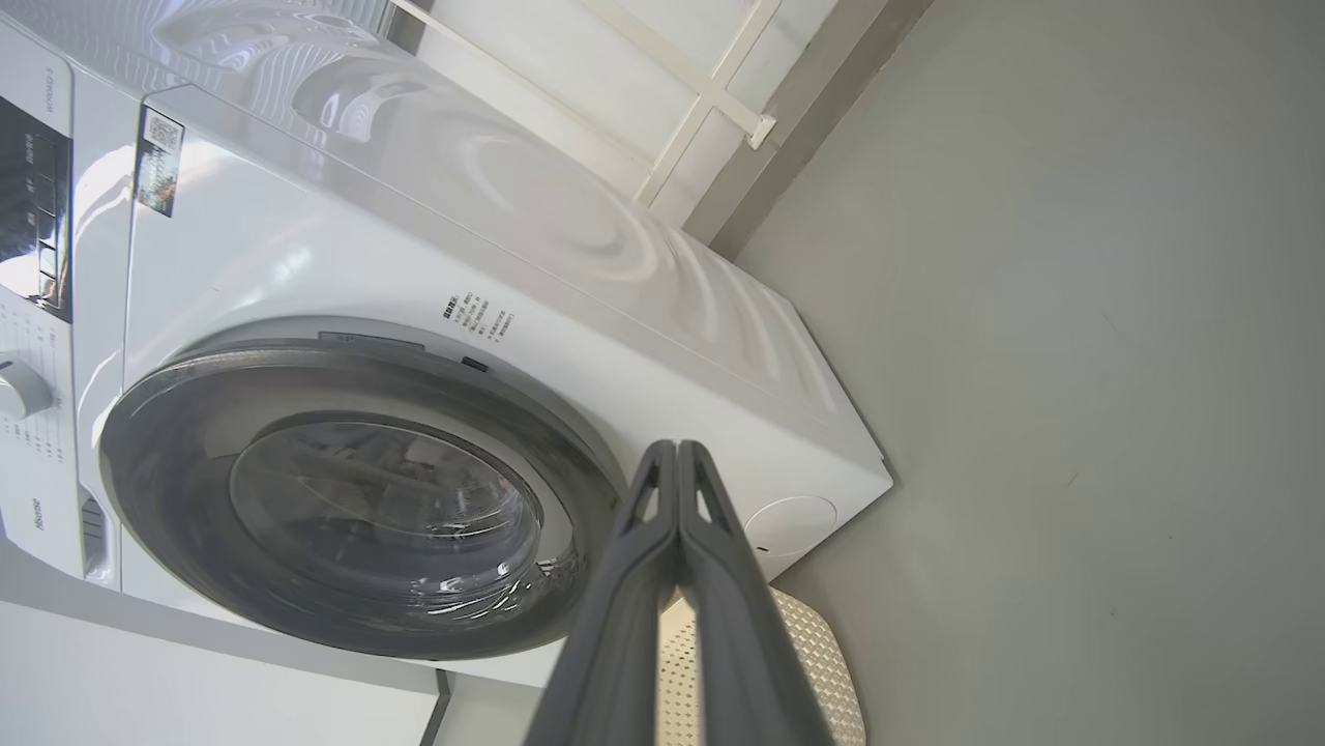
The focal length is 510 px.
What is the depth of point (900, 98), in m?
0.839
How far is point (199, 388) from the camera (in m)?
0.333
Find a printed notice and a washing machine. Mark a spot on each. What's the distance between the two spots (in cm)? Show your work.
Printed notice: at (471, 312), depth ~ 36.2 cm
Washing machine: at (365, 338), depth ~ 34.3 cm
Gap across the image ~ 6.9 cm
Depth gap = 36.2 - 34.3 = 1.9 cm
Total distance = sqrt(gap across the image**2 + depth gap**2) = sqrt(6.9**2 + 1.9**2) = 7.2 cm
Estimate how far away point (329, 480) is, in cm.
46.5
